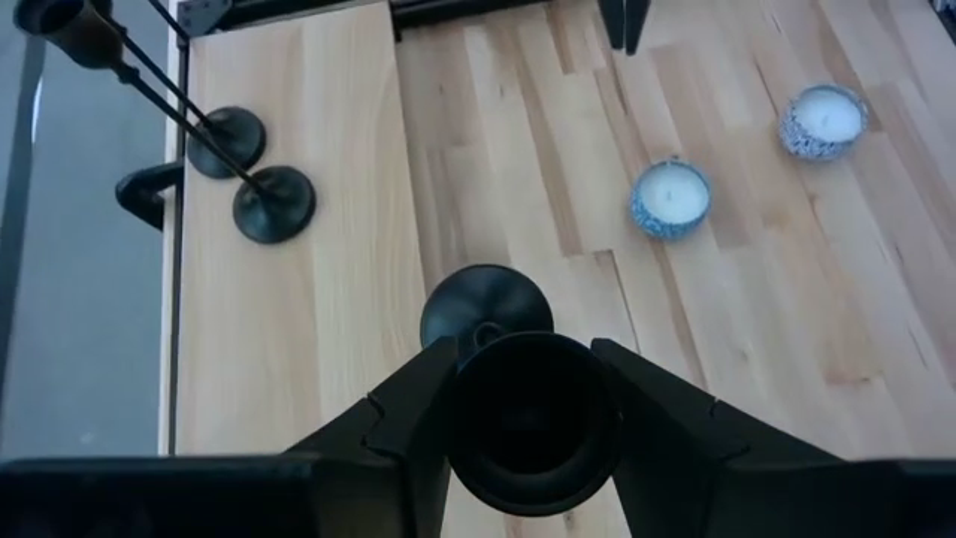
I'm wondering whether the candle at x=672, y=189 is less wide than 4 centimetres. Write 1 for yes and 0 for no. 0
How wide must the gripper open to fit around the small patterned bowl at x=668, y=230? (Unit: cm) 6.8
Give me the direct distance from the small patterned bowl at x=668, y=230 to the matte black candlestick holder at x=274, y=208. (Unit: cm) 31.8
